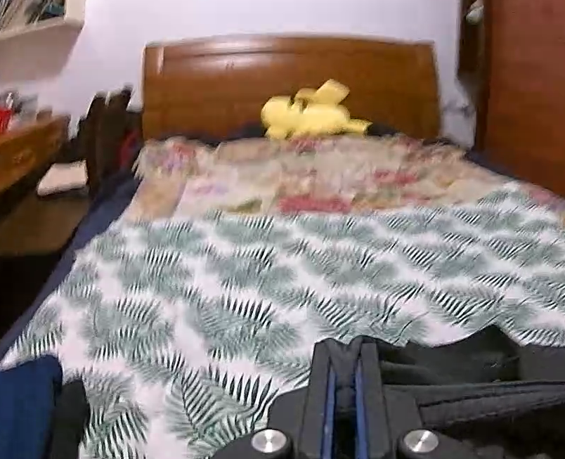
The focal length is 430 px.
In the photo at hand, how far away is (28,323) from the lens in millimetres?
691

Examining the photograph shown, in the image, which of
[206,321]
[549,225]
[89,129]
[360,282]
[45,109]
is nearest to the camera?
[206,321]

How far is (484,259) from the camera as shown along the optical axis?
86.0 centimetres

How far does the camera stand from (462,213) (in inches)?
43.96

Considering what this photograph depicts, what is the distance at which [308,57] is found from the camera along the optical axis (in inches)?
78.58

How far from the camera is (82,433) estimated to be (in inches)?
17.33

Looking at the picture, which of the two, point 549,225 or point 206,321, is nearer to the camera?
point 206,321

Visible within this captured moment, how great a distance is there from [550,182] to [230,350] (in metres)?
1.35

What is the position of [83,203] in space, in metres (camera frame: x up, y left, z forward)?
(0.098, 0.731, 1.463)

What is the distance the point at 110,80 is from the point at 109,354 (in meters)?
1.78

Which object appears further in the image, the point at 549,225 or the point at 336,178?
the point at 336,178

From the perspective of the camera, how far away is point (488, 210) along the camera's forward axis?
3.680 ft

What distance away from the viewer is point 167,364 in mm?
591

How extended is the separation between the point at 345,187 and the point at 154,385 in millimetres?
1022

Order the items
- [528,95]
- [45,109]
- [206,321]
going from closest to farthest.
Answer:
[206,321]
[528,95]
[45,109]

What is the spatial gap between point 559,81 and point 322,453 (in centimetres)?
164.2

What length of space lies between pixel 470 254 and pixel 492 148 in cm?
112.4

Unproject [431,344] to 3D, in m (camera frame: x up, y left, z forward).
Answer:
(-0.175, -0.225, 0.613)

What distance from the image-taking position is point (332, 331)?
2.176ft

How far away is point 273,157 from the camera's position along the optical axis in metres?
1.71

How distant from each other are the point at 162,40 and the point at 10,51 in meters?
0.88

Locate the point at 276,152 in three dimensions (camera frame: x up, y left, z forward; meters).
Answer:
(0.311, 0.028, 1.742)

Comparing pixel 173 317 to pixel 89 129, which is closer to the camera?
pixel 173 317
